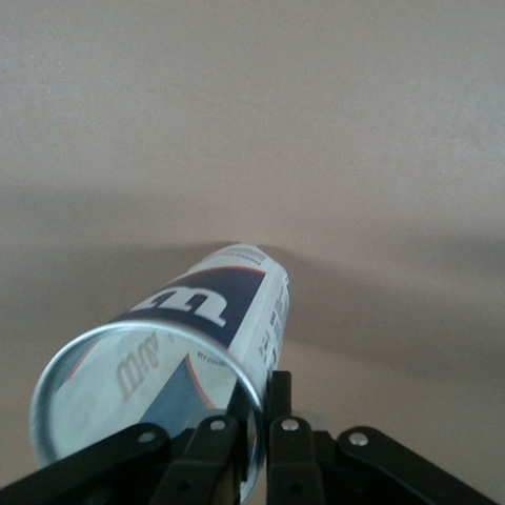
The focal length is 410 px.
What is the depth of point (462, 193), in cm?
32.7
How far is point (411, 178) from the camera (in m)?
0.323
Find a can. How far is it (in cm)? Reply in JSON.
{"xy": [170, 362], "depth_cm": 19.2}
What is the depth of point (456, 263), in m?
0.339
